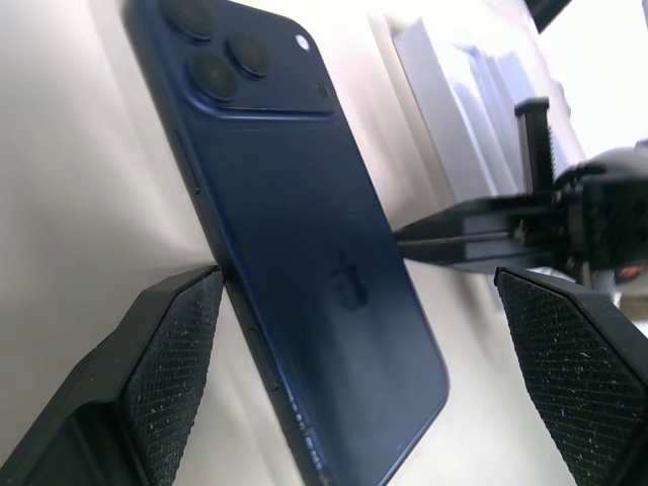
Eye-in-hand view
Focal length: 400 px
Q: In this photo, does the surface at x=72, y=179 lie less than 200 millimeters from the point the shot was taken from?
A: Yes
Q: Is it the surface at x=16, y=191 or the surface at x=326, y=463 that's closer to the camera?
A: The surface at x=16, y=191
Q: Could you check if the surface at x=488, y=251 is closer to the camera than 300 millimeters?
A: Yes
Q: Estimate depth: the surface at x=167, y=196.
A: Approximately 102 millimeters
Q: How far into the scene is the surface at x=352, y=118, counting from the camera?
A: Approximately 180 millimeters
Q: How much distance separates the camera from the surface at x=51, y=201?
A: Approximately 85 millimeters
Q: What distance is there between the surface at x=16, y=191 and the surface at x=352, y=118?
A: Approximately 133 millimeters
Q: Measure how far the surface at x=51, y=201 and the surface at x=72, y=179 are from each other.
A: Approximately 7 millimeters
